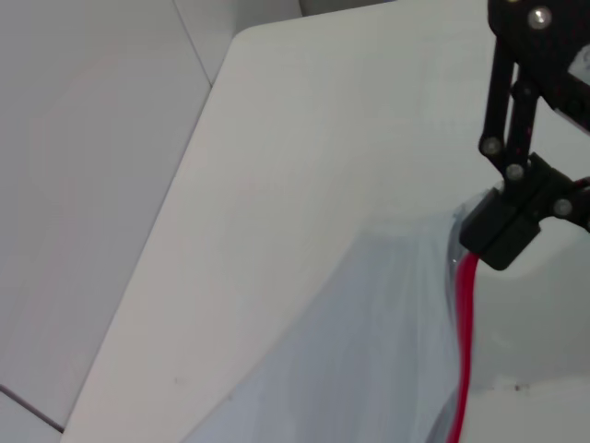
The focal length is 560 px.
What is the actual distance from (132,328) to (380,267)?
0.197m

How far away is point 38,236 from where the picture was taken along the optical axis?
0.376 meters

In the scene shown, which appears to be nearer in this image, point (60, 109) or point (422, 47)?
point (60, 109)

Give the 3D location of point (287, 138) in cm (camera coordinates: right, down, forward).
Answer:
(-0.2, -8.1, 53.2)

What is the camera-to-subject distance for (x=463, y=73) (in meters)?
0.517

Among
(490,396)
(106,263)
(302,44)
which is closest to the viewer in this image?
(490,396)

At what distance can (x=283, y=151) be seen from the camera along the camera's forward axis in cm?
52.2

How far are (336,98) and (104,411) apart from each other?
0.345 m

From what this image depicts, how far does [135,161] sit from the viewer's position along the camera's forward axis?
480mm

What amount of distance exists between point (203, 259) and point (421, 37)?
12.54 inches

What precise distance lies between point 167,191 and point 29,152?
0.165 metres

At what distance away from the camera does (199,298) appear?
43.9 cm

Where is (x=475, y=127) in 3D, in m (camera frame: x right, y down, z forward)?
(0.154, -0.080, 0.468)

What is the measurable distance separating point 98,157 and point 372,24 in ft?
1.119

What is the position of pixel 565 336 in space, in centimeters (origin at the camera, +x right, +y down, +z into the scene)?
(16.4, 6.7, 33.5)

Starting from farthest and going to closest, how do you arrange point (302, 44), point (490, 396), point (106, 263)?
point (302, 44), point (106, 263), point (490, 396)

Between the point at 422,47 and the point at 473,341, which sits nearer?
the point at 473,341

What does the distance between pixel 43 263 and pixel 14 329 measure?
4.7 centimetres

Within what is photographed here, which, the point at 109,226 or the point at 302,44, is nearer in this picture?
the point at 109,226

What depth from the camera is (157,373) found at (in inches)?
16.04

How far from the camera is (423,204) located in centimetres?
43.3

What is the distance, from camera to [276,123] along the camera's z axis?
1.811ft

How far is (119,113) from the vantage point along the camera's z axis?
18.17 inches
